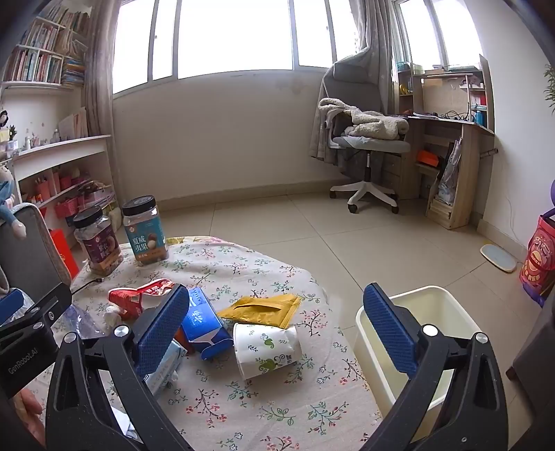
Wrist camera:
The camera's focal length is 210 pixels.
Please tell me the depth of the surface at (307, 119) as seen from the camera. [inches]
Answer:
~61.5 inches
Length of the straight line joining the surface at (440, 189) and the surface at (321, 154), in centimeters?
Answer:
~93.4 centimeters
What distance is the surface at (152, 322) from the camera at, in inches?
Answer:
~2.9 inches
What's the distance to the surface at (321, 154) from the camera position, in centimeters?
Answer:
~156.5 centimeters
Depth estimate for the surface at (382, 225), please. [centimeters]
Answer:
~118.6 centimeters
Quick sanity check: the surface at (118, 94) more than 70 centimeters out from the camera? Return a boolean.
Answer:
True
